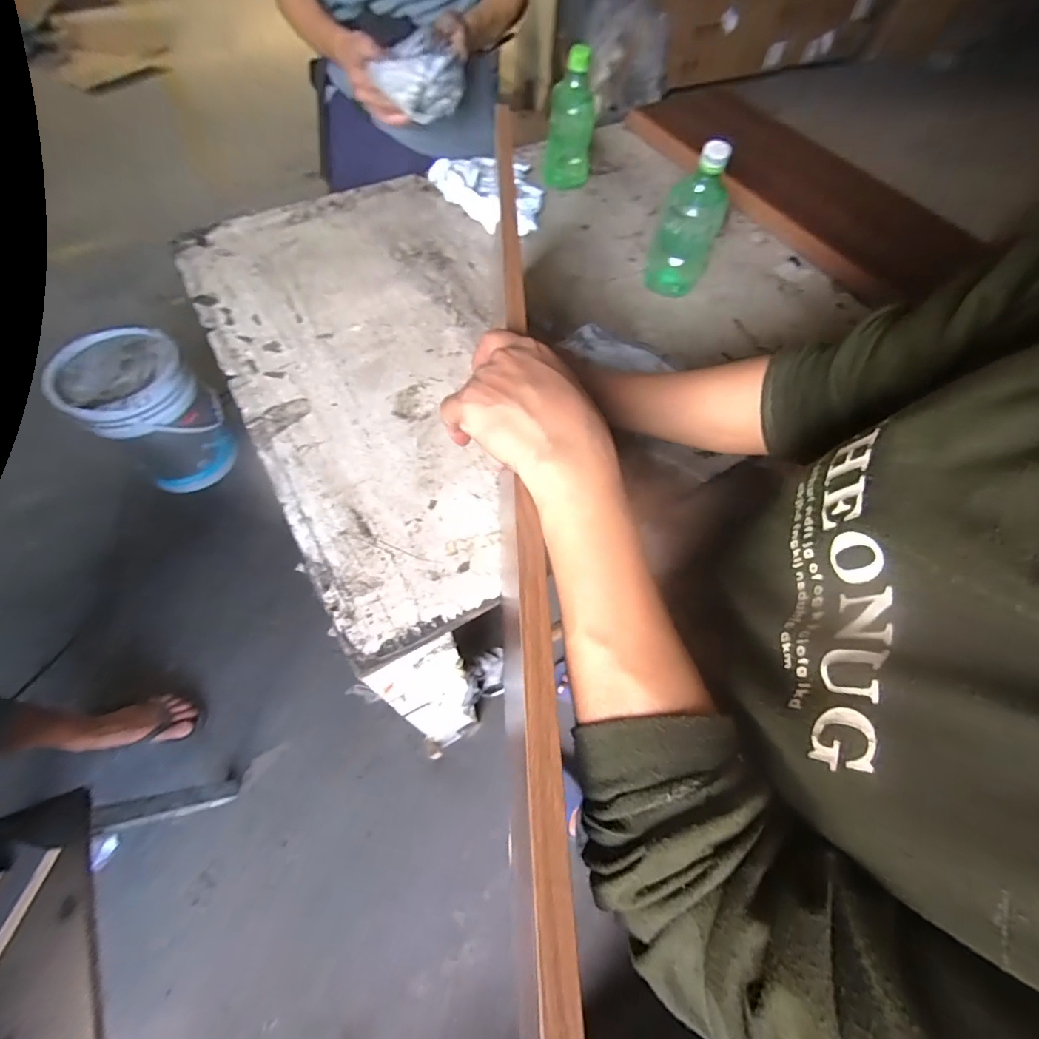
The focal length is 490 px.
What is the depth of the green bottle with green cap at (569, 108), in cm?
82.0
